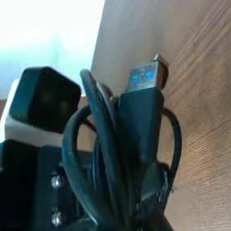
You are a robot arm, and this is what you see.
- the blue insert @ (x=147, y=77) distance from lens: 11.5 cm.
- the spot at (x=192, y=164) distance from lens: 29.4 cm.
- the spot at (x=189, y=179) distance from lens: 30.2 cm.
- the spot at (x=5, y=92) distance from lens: 107.2 cm.
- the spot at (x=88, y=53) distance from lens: 91.2 cm.
